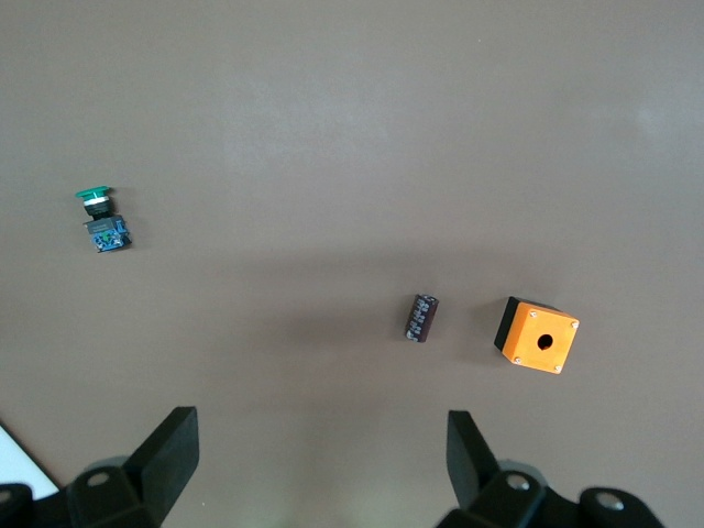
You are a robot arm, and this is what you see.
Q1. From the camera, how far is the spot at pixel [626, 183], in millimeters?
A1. 586 mm

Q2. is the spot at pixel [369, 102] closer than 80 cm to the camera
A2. yes

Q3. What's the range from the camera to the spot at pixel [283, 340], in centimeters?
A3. 60.0 cm

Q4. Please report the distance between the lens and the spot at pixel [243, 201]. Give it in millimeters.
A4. 559 mm

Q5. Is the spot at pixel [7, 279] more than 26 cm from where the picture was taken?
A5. yes

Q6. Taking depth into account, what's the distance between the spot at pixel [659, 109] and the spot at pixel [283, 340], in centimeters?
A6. 60.2 cm

